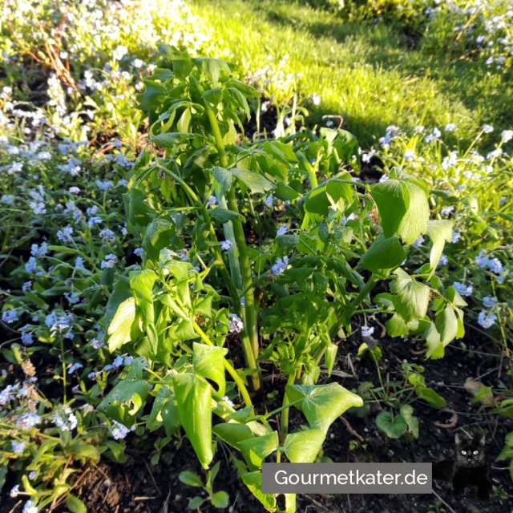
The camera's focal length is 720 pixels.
<question>What's the depth of the green plant stem at (x=243, y=259) in this frame in cm? Number only.</question>
<answer>97</answer>
<question>What's the z-distance of the frost-damaged leaf at (x=195, y=413) from the camera in cm? Number only.</question>
<answer>69</answer>
<question>Is the gap between the camera and the surface at (x=7, y=331) smaller than 61 cm? Answer yes or no.</question>
<answer>No</answer>
<question>Let me know the depth of the surface at (x=387, y=360). In cm, please. Number only.</question>
<answer>119</answer>
<question>Give me the range from the camera to the surface at (x=490, y=355). In cm, please. Number only.</question>
<answer>117</answer>
<question>Where along the depth axis is the surface at (x=91, y=435), counting from the camera in cm? Number only.</question>
<answer>104</answer>
<question>Calculate the distance from the green plant stem at (x=243, y=259) to the frost-damaged leaf at (x=195, y=413). In cm, please. Number only.</question>
<answer>32</answer>
